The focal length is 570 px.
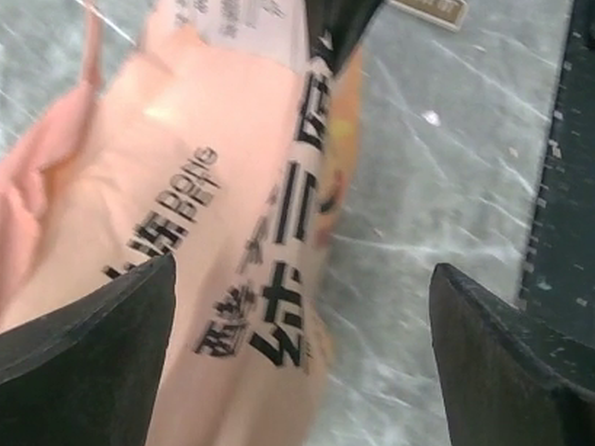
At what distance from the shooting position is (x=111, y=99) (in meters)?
0.21

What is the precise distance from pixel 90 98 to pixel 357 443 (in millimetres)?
213

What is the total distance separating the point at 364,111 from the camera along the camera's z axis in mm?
355

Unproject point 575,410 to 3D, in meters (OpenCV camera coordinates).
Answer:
(0.032, 0.021, 0.064)

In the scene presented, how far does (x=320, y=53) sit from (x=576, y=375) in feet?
0.46

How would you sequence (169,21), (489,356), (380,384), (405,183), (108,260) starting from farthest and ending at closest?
(405,183) → (380,384) → (169,21) → (108,260) → (489,356)

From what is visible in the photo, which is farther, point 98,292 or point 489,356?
point 98,292

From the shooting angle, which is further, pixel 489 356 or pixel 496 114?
pixel 496 114

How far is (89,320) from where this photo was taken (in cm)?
10.3

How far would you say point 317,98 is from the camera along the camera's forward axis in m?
0.18

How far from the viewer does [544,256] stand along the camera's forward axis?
0.33 m

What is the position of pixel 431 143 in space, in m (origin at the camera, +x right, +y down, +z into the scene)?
(0.083, -0.050, 0.349)

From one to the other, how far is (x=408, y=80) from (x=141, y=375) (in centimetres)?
28.7

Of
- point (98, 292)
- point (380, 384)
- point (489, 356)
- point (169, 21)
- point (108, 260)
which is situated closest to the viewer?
point (489, 356)

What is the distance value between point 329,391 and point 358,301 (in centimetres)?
5.1

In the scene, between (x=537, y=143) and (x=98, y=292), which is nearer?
(x=98, y=292)

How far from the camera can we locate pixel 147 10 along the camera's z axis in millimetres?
382

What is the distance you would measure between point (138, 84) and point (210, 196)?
61 mm

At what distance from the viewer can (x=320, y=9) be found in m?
0.18

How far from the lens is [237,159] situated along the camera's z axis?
207 mm

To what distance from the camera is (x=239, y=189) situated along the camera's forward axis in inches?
7.81

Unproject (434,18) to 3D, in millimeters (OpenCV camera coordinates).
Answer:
(92, -138, 376)

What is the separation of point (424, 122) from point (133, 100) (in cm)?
19.8
